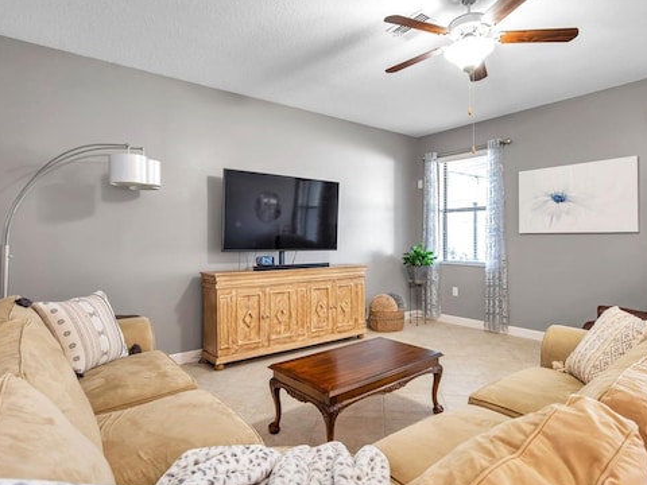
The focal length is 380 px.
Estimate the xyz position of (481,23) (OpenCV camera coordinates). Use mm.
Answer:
(902, -1243, 2119)

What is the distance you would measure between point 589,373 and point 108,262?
345cm

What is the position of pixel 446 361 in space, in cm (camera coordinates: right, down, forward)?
(116, 111, 354)

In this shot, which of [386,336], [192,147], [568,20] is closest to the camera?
[568,20]

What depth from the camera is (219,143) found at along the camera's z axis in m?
3.84

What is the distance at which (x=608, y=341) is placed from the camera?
5.76 ft

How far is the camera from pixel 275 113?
4.21m

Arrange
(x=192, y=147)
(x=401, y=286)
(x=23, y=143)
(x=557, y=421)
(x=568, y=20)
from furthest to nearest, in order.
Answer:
(x=401, y=286), (x=192, y=147), (x=23, y=143), (x=568, y=20), (x=557, y=421)

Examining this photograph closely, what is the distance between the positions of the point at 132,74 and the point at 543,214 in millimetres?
4333

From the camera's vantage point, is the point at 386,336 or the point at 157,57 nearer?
the point at 157,57

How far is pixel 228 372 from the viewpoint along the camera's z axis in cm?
340

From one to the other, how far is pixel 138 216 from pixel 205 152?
871 millimetres

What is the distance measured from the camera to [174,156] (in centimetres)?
360

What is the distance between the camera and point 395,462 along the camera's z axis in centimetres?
124

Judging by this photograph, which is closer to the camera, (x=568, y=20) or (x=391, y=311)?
(x=568, y=20)

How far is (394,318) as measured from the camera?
15.7ft

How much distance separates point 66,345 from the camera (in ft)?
6.67

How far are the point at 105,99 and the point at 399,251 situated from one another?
12.7 ft

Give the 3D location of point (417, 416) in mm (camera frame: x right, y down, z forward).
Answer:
(613, 1131, 2476)

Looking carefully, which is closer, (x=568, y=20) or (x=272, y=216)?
(x=568, y=20)

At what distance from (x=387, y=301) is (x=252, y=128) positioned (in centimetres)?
261

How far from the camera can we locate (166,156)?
355 cm

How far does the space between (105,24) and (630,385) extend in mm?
3382
